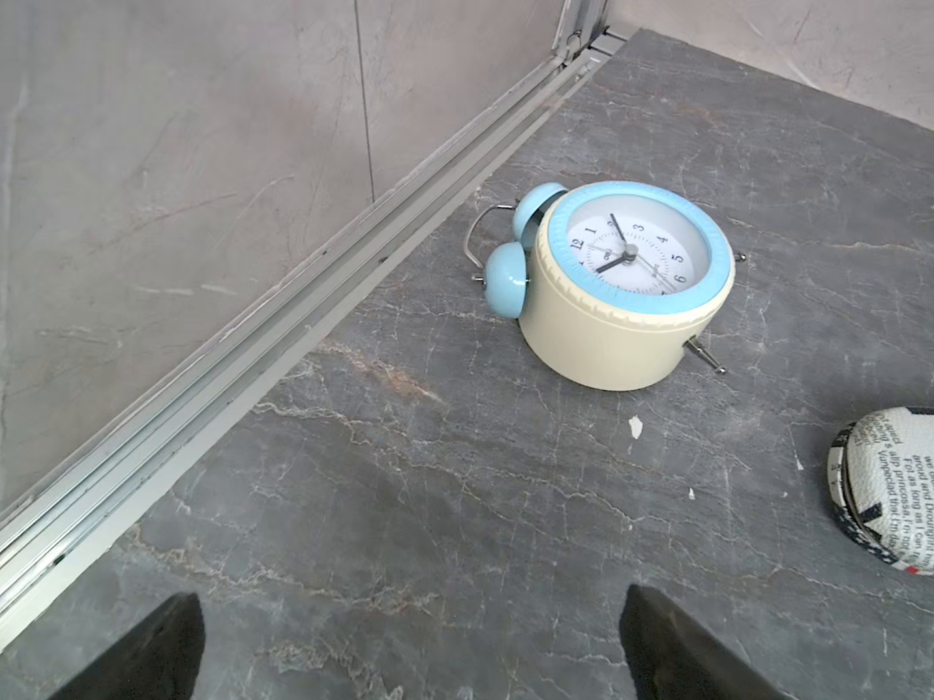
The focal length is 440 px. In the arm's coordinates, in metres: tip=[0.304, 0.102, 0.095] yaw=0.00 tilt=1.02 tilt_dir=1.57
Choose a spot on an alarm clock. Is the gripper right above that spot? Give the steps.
Alarm clock: at (628, 284)
Where the gripper would land: (411, 639)
Error right in the picture ≈ 0.092 m
Error up in the picture ≈ 0.120 m
Picture right, in the arm's axes = (cos(yaw), sin(yaw)) = (cos(0.00), sin(0.00)) = (1.000, 0.000)
Picture up, in the arm's axes = (-sin(yaw), cos(yaw)) = (0.000, 1.000)
Move = error right × picture right + error up × picture up = 0.092 × (1.000, 0.000) + 0.120 × (0.000, 1.000) = (0.092, 0.120) m
Goal = tip + move = (0.304, 0.102) + (0.092, 0.120) = (0.396, 0.222) m
Length of the move = √(0.092² + 0.120²) = 0.151 m
Lined up (within 0.02 m)? 0.151 ≥ 0.02, so no
